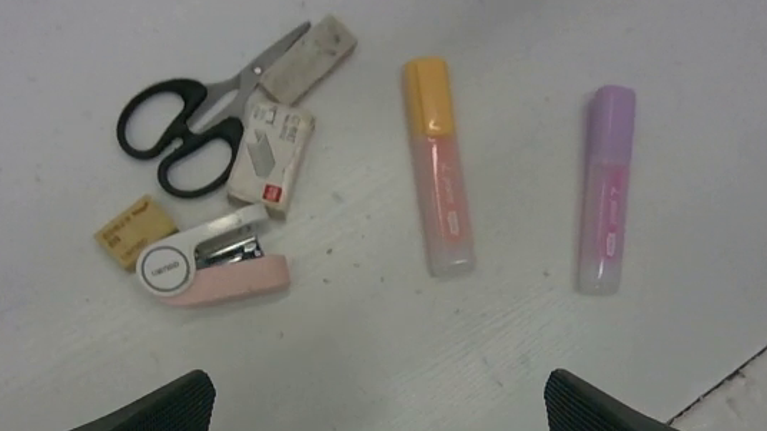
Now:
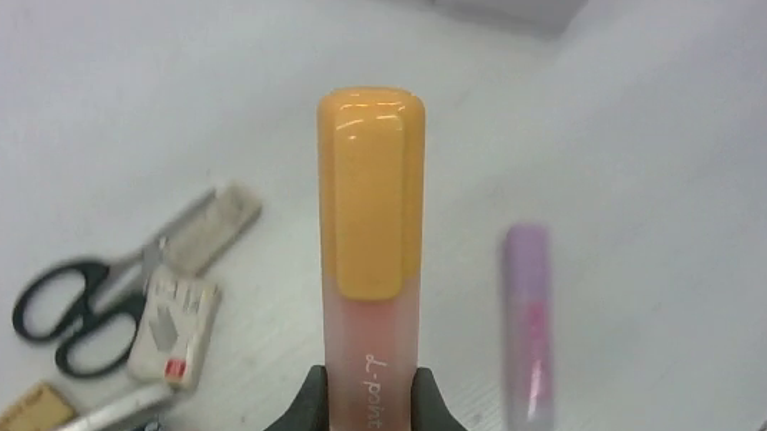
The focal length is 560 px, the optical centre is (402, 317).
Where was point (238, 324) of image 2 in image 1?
[328, 159]
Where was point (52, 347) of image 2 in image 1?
[153, 164]
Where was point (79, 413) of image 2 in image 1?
[180, 229]
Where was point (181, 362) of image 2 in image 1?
[277, 188]
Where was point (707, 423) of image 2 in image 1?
[763, 302]
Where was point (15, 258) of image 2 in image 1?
[116, 73]
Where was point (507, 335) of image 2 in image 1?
[583, 197]
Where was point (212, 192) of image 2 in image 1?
[307, 25]
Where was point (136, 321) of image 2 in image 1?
[233, 146]
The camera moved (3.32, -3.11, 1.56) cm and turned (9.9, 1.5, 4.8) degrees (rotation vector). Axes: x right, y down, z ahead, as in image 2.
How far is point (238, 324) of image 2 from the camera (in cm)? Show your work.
Same point in image 1: (328, 159)
Lens distortion: small
With the camera's turn undone = (328, 159) rotated by (-9.9, -1.5, -4.8) degrees = (307, 266)
Parallax in x = 307 - 238 = 69 px
Pixels from centre = 307 - 402 = -95 px
Depth = (focal length × move right - pixels from centre × move ahead) / parallax = (560 × 3.32 - (-95) × 1.56) / 69 = (1859.2 - (-148.2)) / 69 = 2007.4 / 69 = 29.1 cm
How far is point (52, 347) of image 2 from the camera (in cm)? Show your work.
Same point in image 1: (153, 164)
Lens distortion: small
With the camera's turn undone = (153, 164) rotated by (-9.9, -1.5, -4.8) degrees = (135, 284)
Parallax in x = 135 - 52 = 83 px
Pixels from centre = 135 - 402 = -267 px
Depth = (focal length × move right - pixels from centre × move ahead) / parallax = (560 × 3.32 - (-267) × 1.56) / 83 = (1859.2 - (-416.52)) / 83 = 2275.72 / 83 = 27.4 cm
